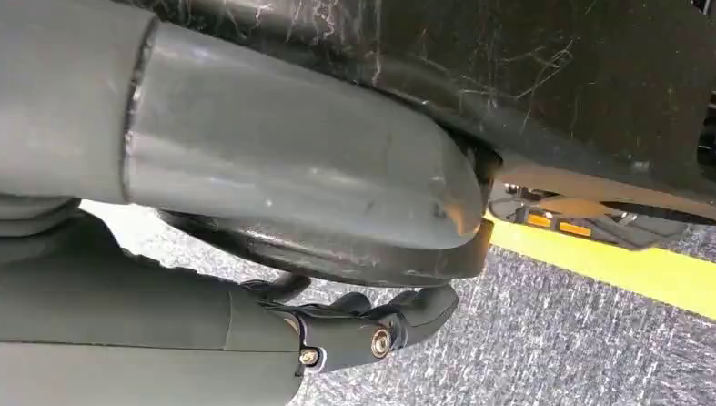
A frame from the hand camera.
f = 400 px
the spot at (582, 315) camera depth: 32.7 centimetres
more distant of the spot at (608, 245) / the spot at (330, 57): The spot at (608, 245)
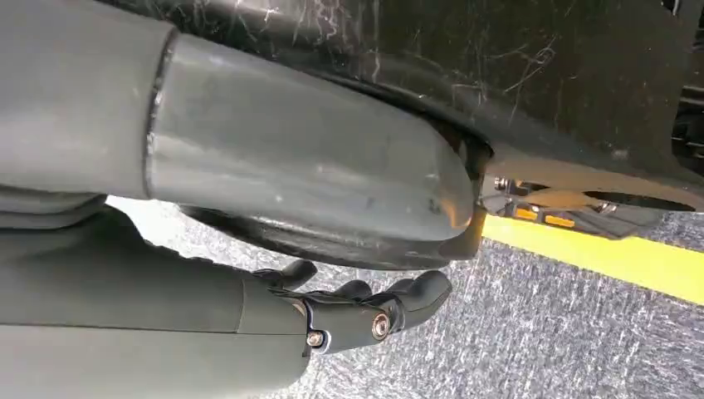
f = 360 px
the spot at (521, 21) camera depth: 8.1 centimetres
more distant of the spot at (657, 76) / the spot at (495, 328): The spot at (495, 328)
